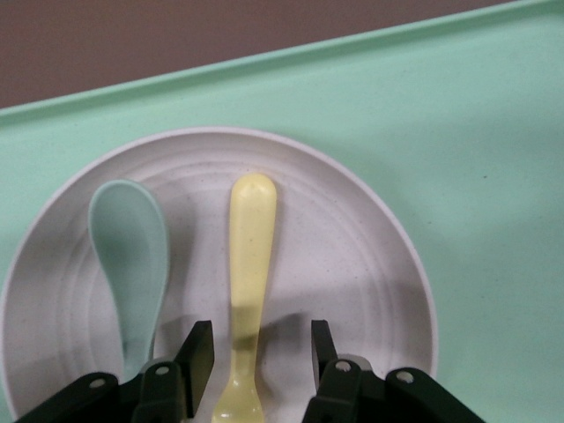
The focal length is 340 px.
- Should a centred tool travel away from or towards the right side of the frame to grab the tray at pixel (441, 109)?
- towards
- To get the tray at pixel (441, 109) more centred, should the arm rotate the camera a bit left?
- no
